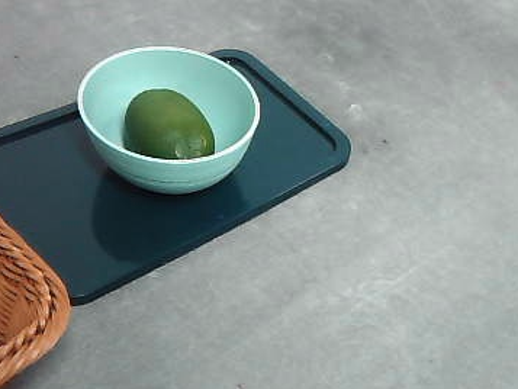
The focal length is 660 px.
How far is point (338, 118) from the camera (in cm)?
56.7
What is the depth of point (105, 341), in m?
0.401
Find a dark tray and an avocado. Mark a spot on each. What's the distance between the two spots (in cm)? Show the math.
Dark tray: pixel (105, 231), depth ≈ 44.8 cm
Avocado: pixel (166, 127), depth ≈ 45.8 cm
Offset across the image ≈ 8.3 cm
Depth offset = 45.8 − 44.8 = 1.0 cm
Distance = √(offset across the image² + depth offset²) = √(8.3² + 1.0²) = 8.4 cm
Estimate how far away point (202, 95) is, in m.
0.503
